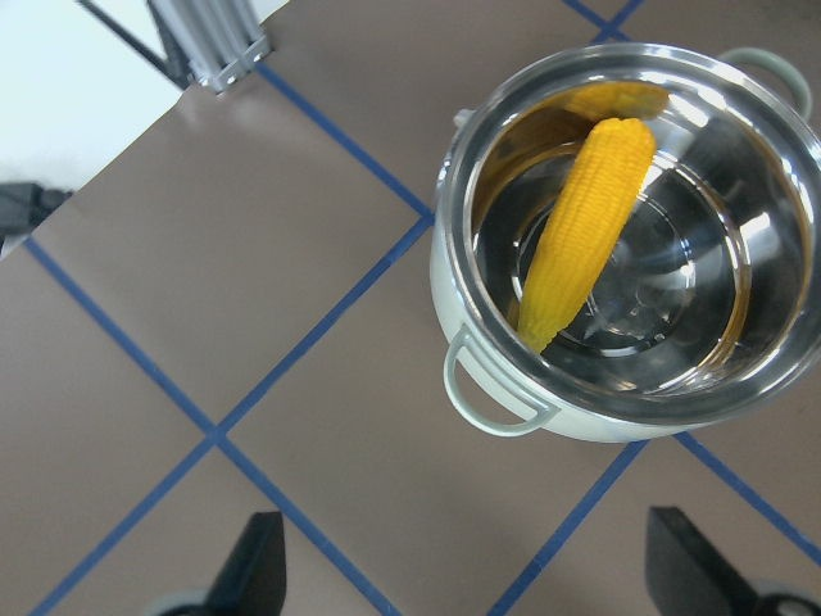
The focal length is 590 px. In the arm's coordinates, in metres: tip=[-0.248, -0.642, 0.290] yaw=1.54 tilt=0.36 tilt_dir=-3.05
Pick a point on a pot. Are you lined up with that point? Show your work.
Pot: at (697, 326)
Spot straight below the gripper: (450, 482)
Gap right in the picture ≈ 0.174 m
Gap up in the picture ≈ 0.103 m
Picture right, in the arm's axes = (cos(yaw), sin(yaw)) = (cos(1.54), sin(1.54)) = (0.031, 1.000)
Picture up, in the arm's axes = (-sin(yaw), cos(yaw)) = (-1.000, 0.031)
Move = gap right × picture right + gap up × picture up = 0.174 × (0.031, 1.000) + 0.103 × (-1.000, 0.031) = (-0.098, 0.177) m
Target = tip + move = (-0.248, -0.642) + (-0.098, 0.177) = (-0.346, -0.465) m
Distance to move = √((-0.098)² + 0.177²) = 0.202 m
Lined up (within 0.02 m)? 0.202 ≥ 0.02, so no
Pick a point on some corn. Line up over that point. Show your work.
Corn: at (594, 204)
Spot straight below the gripper: (450, 482)
Gap right in the picture ≈ 0.097 m
Gap up in the picture ≈ 0.175 m
Picture right, in the arm's axes = (cos(yaw), sin(yaw)) = (cos(1.54), sin(1.54)) = (0.031, 1.000)
Picture up, in the arm's axes = (-sin(yaw), cos(yaw)) = (-1.000, 0.031)
Move = gap right × picture right + gap up × picture up = 0.097 × (0.031, 1.000) + 0.175 × (-1.000, 0.031) = (-0.172, 0.102) m
Target = tip + move = (-0.248, -0.642) + (-0.172, 0.102) = (-0.420, -0.540) m
Distance to move = √((-0.172)² + 0.102²) = 0.200 m
Lined up to begin with (within 0.02 m)? 0.200 ≥ 0.02, so no
